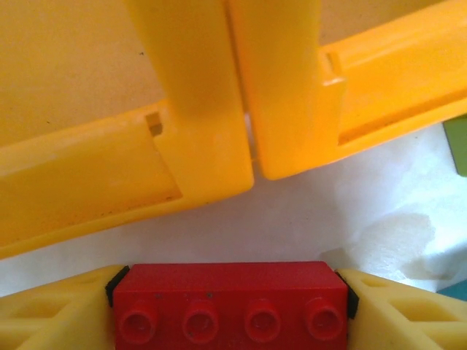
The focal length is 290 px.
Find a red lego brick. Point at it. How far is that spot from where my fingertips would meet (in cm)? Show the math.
Where the fingertips would meet: pixel (231, 282), depth: about 9.4 cm
Red lego brick: pixel (261, 305), depth: about 6.9 cm
Forward = object depth - fingertip depth = 6.9 - 9.4 = -2.5 cm
Right of the fingertips: about 0.7 cm
Down from the fingertips: about -0.3 cm
Straight-line distance = sqrt(forward^2 + right^2 + down^2) = sqrt((-2.5)^2 + 0.7^2 + (-0.3)^2) = 2.6 cm
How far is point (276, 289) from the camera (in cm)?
7.2
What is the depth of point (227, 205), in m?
0.09
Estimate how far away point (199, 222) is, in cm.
9.5
